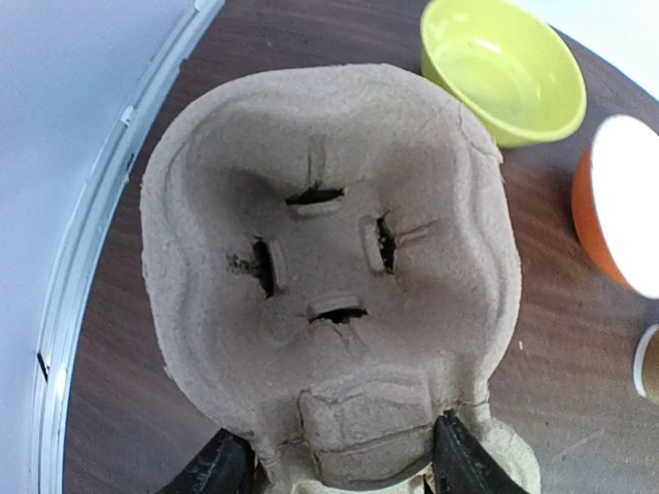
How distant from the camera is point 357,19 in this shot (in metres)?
0.22

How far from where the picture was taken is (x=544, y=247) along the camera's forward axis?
20.6 centimetres

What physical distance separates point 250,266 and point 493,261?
0.08 metres

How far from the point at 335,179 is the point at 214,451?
96 millimetres

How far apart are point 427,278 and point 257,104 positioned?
0.253 ft

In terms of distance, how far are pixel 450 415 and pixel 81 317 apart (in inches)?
8.66

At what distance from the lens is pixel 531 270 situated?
8.01 inches

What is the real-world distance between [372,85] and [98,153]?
25.1 centimetres

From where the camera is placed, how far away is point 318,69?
3.77 inches

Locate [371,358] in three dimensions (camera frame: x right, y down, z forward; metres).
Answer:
(0.009, 0.027, 0.091)

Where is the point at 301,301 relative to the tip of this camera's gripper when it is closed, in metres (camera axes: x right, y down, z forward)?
(-0.015, -0.036, 0.030)

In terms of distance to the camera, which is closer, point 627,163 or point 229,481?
point 229,481

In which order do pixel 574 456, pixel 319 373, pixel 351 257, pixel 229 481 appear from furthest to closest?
pixel 574 456 → pixel 351 257 → pixel 319 373 → pixel 229 481

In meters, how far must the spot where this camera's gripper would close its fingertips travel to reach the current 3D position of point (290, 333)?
0.04

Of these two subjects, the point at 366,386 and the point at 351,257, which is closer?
the point at 366,386

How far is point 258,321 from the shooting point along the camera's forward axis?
0.357 feet

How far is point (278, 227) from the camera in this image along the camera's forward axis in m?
0.13

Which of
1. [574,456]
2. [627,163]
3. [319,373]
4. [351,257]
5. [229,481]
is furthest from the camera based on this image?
[574,456]

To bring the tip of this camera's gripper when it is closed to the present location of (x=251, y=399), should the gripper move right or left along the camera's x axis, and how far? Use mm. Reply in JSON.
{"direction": "left", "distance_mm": 23}

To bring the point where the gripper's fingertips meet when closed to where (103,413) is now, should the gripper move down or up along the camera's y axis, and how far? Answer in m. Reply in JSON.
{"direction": "down", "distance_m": 0.050}

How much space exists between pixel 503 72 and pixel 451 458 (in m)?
0.24

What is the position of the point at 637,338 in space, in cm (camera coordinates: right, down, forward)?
(24.5, 6.6, 20.5)

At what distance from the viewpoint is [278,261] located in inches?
4.85

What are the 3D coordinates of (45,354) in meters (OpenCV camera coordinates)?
(-0.218, 0.072, 0.186)

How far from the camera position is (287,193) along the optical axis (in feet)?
0.41

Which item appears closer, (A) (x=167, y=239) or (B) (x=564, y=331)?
(A) (x=167, y=239)

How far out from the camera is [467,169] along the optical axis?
0.10 metres
